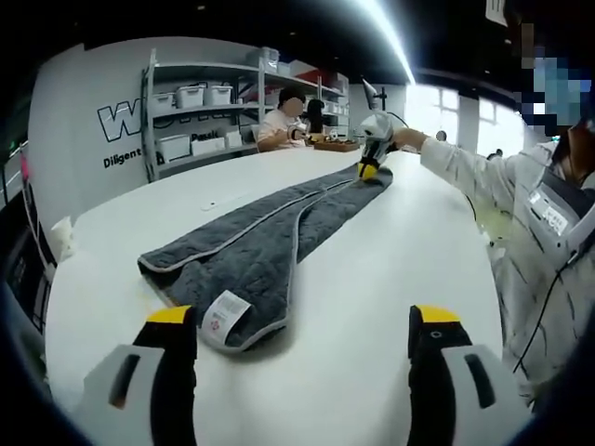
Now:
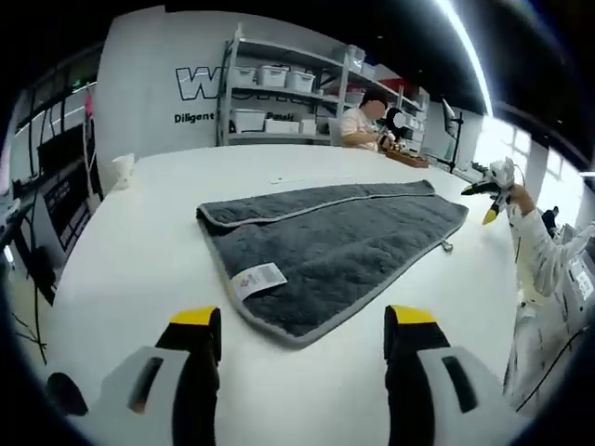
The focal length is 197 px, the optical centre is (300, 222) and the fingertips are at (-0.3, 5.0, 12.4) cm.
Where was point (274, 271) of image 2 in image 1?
[233, 299]
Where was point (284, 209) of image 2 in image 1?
[222, 237]
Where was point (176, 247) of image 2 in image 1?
[132, 309]
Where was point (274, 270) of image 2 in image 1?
[232, 298]
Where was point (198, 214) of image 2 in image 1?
[141, 268]
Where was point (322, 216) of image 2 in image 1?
[261, 232]
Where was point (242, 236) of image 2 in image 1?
[189, 277]
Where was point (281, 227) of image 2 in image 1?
[223, 257]
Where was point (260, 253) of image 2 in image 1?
[212, 289]
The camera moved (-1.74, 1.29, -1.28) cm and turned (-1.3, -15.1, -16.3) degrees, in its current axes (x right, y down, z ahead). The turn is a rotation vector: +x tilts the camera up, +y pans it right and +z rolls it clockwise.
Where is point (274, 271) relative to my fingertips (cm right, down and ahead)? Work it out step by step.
Same point in image 1: (233, 299)
Lens distortion: too large to triangulate
Estimated depth ≈ 19.9 cm
Right of the camera ≈ -2.7 cm
Down from the camera ≈ 5.1 cm
Offset = (right, down, depth) − fingertips = (-2.7, 5.1, 19.9) − (-0.3, 5.0, 12.4) = (-2.4, 0.1, 7.5) cm
Between the fingers? no
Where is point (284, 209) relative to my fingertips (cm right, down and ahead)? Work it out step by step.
Same point in image 1: (222, 237)
Lens distortion: small
With the camera's turn undone = (222, 237) rotated by (1.3, 15.1, 16.3) degrees = (277, 218)
Disparity in y = 218 − 209 = 9 px, too small to triangulate
Estimated depth ≈ 33.5 cm
Right of the camera = (x − centre x) × depth / focal length = (284 − 300) × 33.5 / 197 = -2.7 cm
Down from the camera = (y − centre y) × depth / focal length = (209 − 222) × 33.5 / 197 = -2.2 cm
Offset = (right, down, depth) − fingertips = (-2.7, -2.2, 33.5) − (-0.3, 5.0, 12.4) = (-2.4, -7.2, 21.1) cm
Between the fingers? no
